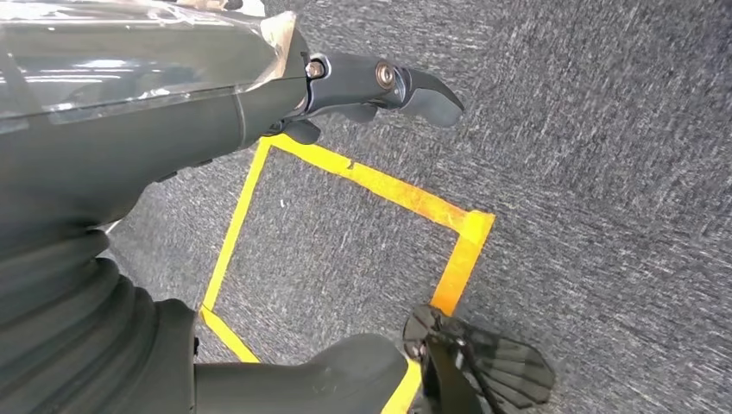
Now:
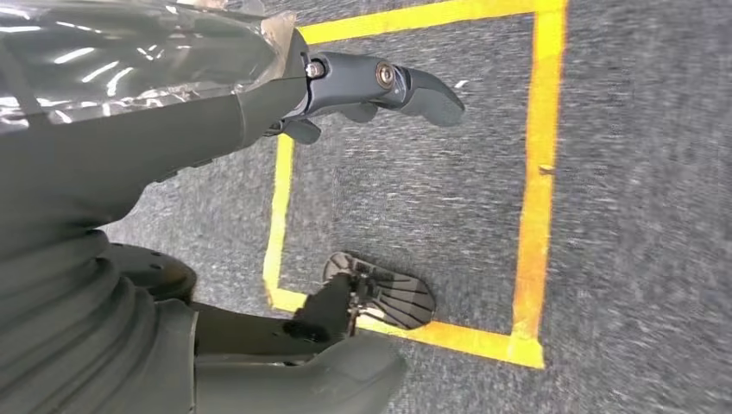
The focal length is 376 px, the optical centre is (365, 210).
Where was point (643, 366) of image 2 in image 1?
out of view
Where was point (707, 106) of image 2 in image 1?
out of view
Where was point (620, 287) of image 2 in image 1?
out of view
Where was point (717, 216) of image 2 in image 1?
out of view
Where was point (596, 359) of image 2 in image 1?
out of view
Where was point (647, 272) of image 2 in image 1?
out of view
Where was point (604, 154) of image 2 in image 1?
out of view
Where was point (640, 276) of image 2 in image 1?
out of view
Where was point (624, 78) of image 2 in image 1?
out of view
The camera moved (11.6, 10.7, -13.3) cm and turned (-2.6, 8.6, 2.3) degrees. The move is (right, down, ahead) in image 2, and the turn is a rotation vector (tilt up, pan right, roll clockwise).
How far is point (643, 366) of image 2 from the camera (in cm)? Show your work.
Match in image 1: out of view, so can't triangulate
Depth: about 64.6 cm
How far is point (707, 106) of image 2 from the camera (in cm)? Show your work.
Match in image 1: out of view, so can't triangulate
Depth: about 61.7 cm
